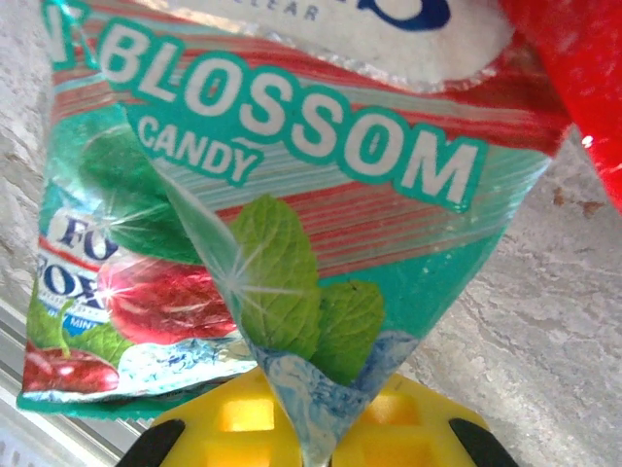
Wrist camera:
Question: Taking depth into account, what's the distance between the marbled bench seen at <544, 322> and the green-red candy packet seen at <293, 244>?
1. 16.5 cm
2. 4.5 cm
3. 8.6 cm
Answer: 3. 8.6 cm

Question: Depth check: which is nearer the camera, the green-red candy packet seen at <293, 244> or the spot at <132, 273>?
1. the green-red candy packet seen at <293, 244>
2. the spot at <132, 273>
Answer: 1. the green-red candy packet seen at <293, 244>

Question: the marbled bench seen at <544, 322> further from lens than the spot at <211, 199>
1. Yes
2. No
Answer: 1. Yes

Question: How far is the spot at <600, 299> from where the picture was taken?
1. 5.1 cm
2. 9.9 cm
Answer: 2. 9.9 cm

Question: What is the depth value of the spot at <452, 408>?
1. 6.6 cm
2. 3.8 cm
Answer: 1. 6.6 cm

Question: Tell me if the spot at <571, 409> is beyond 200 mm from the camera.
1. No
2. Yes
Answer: 1. No

